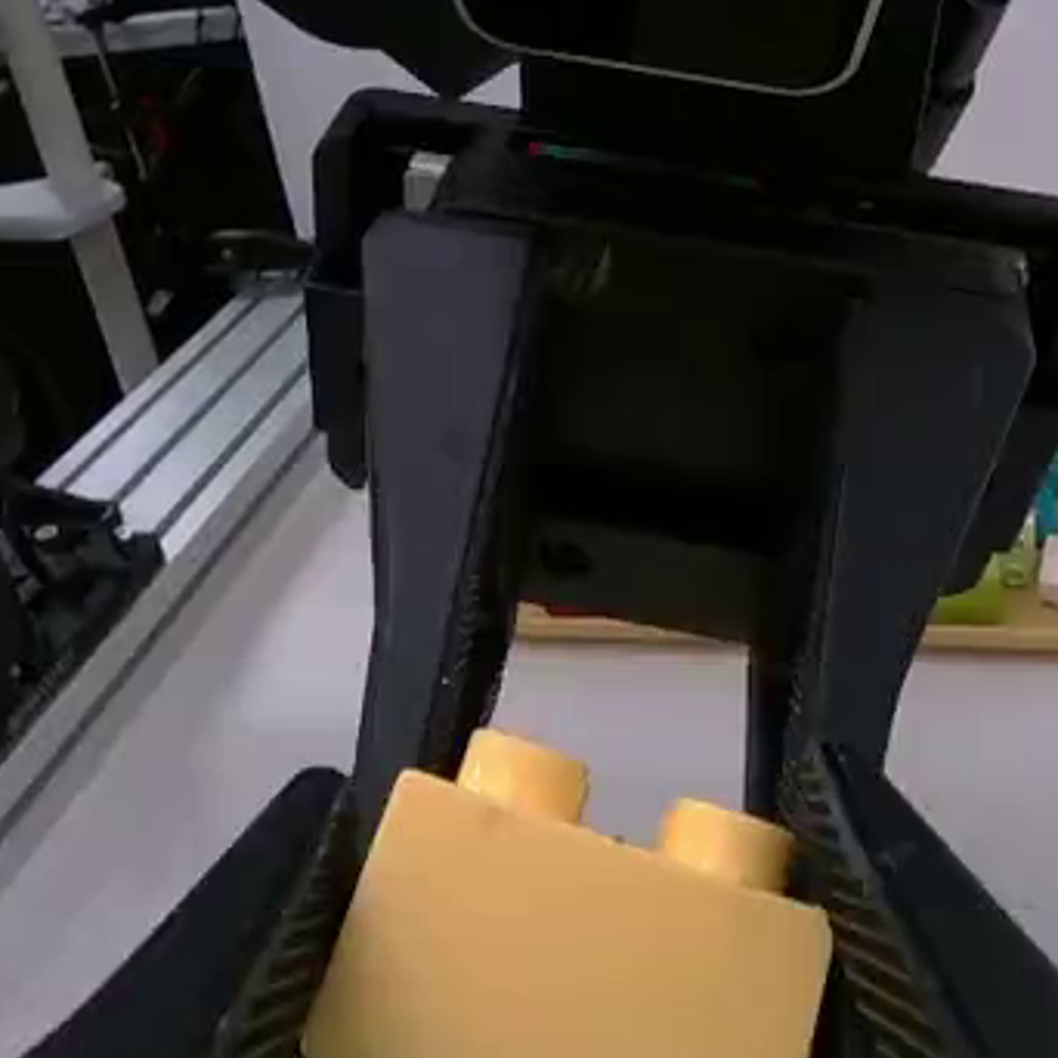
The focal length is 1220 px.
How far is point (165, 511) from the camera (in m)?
0.590
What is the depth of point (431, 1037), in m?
0.078
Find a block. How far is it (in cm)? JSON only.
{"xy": [533, 960], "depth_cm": 7.9}
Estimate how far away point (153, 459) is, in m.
0.636
